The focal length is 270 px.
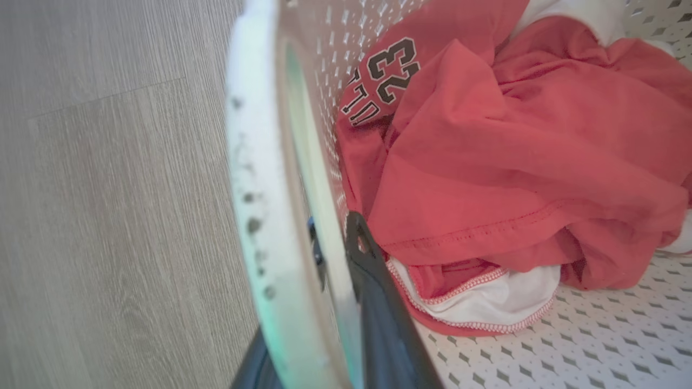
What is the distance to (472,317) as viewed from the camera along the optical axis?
0.158 meters

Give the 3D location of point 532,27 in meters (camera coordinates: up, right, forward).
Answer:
(0.099, 0.119, 0.161)

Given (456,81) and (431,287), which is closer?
(456,81)

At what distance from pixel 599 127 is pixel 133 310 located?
419 mm

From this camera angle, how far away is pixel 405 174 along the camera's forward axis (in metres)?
0.142

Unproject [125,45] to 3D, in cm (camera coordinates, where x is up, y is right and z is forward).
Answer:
(15.5, -24.3, 28.2)

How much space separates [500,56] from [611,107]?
0.070 m

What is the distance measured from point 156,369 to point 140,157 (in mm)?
229

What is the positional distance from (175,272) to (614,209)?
1.175ft

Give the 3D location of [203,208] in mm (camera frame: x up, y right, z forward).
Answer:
(-25, -148, 276)

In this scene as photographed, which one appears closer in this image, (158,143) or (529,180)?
(529,180)

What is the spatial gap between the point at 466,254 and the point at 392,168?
67 millimetres

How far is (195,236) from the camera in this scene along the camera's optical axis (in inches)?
10.72

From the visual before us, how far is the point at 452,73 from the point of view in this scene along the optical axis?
12.0 cm

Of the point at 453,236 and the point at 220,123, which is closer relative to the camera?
the point at 453,236

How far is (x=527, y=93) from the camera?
0.149m

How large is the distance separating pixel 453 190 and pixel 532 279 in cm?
8.7

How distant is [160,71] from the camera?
0.283 m

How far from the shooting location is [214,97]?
0.284 meters

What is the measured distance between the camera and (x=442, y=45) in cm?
15.3

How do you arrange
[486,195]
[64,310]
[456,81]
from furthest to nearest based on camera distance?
[64,310], [486,195], [456,81]

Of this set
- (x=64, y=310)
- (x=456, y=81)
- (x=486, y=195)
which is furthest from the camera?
(x=64, y=310)

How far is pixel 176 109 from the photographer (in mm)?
282
